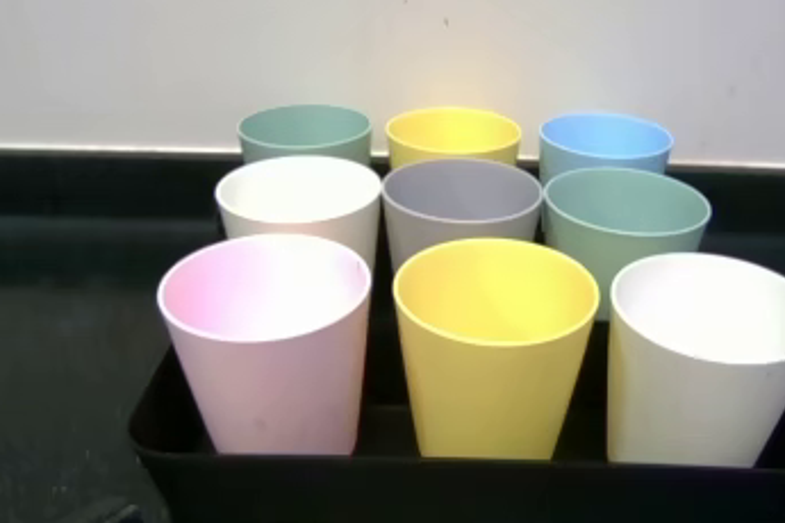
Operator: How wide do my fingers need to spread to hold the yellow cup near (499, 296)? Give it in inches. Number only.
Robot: 2.5
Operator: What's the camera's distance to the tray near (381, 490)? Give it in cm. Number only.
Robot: 27.1
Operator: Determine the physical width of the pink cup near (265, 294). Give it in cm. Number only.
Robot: 6.5
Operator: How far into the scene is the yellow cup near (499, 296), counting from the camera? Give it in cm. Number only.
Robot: 30.1
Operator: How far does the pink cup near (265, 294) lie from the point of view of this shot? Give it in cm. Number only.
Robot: 29.4
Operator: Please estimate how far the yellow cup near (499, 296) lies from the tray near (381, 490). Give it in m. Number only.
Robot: 0.091
